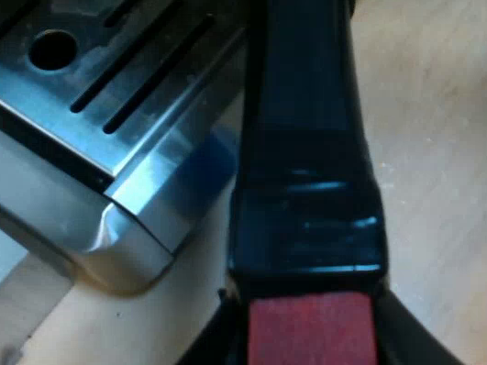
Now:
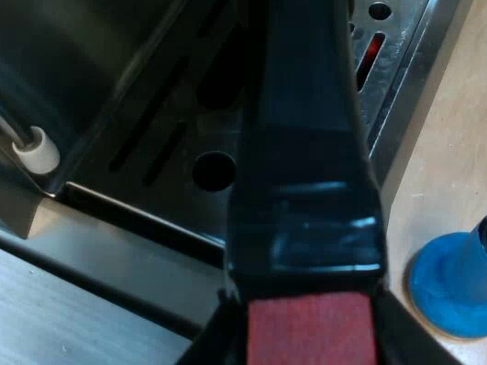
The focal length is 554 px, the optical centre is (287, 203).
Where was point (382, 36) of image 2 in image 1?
out of view
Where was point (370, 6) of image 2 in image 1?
out of view
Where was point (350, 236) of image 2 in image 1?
moved
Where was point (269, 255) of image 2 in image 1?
moved
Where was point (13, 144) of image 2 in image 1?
out of view
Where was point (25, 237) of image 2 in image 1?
out of view
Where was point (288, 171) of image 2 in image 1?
moved
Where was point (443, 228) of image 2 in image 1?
hidden
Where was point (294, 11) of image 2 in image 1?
moved
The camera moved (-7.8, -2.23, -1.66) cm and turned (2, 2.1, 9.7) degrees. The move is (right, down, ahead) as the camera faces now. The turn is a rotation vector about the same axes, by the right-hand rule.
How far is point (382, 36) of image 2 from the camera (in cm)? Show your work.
Match in image 1: out of view, so can't triangulate
Estimated depth ≈ 27.1 cm
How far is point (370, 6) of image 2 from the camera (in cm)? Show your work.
Match in image 1: out of view, so can't triangulate
Estimated depth ≈ 27.8 cm
